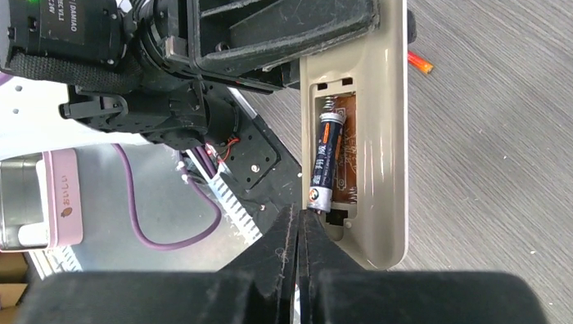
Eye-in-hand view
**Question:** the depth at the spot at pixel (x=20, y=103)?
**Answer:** About 0.294 m.

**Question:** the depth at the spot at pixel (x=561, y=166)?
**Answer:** About 0.315 m.

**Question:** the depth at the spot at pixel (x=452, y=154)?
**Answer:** About 0.362 m.

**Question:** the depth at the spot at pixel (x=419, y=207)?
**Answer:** About 0.377 m.

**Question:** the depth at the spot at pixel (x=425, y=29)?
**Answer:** About 0.378 m.

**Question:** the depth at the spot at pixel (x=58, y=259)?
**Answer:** About 0.708 m.

